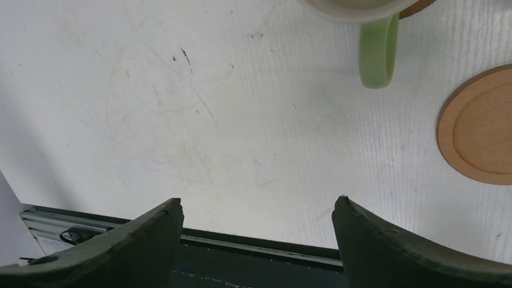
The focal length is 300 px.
Operator: Looking at the picture, are the fingertips to the right or to the left of the round brown coaster seen at (494,119)?
a: right b: left
Robot: b
Operator: The green-lined mug is where the round brown coaster seen at (494,119) has to end up. Which way does it move, left or right?
a: left b: right
Robot: a
Operator: Look at the green-lined mug. Is the round brown coaster seen at (494,119) closer to the camera than that, or farther?
a: farther b: closer
Robot: a
